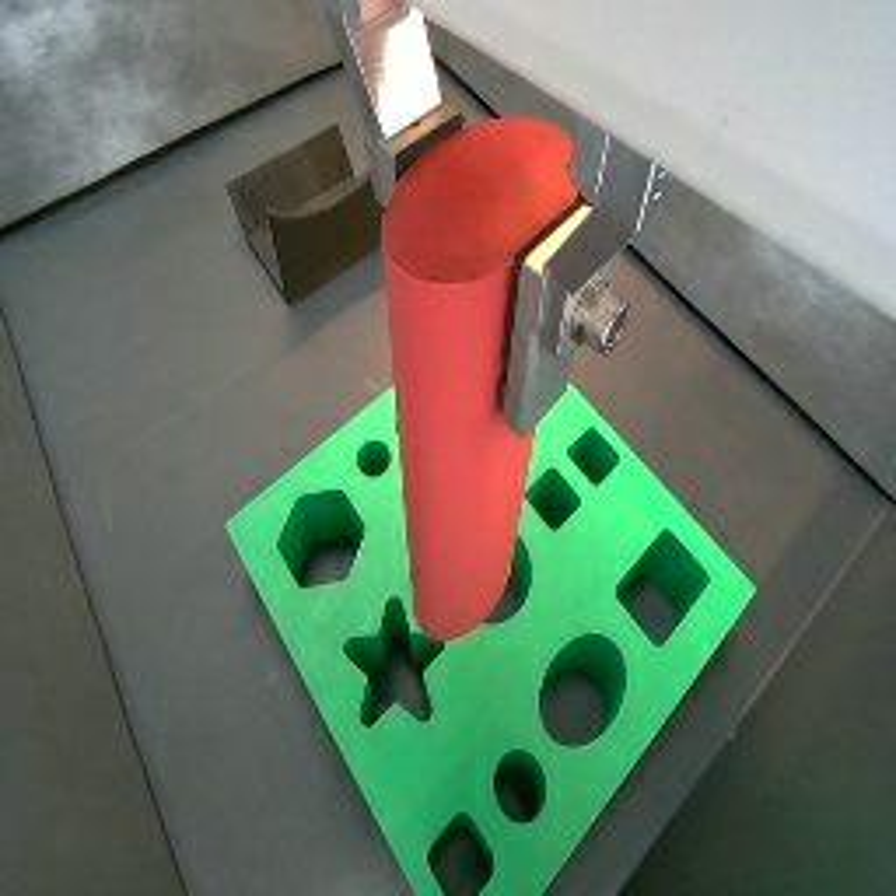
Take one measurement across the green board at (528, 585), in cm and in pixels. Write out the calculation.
Physical size ≈ 22.7 cm
Edge pixels: (338, 744), (655, 480)
Size in pixels = √((655 − 338)² + (744 − 480)²) = 413 px
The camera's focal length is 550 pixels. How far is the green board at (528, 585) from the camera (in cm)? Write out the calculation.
Distance = focal length × physical size / size in pixels = 550 × 22.7 / 413 = 30.2 cm
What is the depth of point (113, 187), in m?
0.553
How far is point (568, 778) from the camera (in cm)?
27.9
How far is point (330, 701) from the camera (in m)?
0.293
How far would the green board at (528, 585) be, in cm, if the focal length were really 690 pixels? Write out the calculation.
Distance = focal length × physical size / size in pixels = 690 × 22.7 / 413 = 37.9 cm
